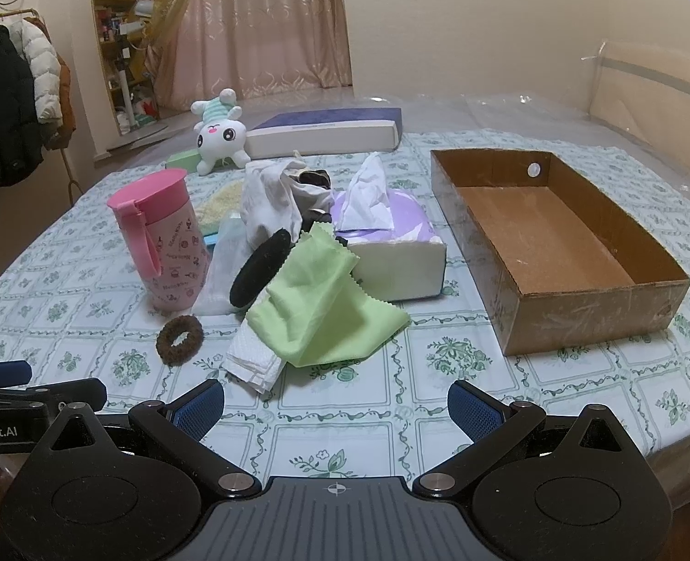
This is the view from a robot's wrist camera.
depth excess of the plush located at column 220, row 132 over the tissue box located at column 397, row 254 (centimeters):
37.0
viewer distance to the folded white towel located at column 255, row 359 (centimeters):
24.8
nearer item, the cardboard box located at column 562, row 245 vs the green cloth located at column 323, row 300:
green cloth
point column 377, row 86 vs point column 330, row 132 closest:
point column 330, row 132
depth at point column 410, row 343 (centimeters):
27.5
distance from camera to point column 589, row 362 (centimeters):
23.2
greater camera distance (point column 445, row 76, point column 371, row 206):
point column 445, row 76
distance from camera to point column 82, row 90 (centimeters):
123.6
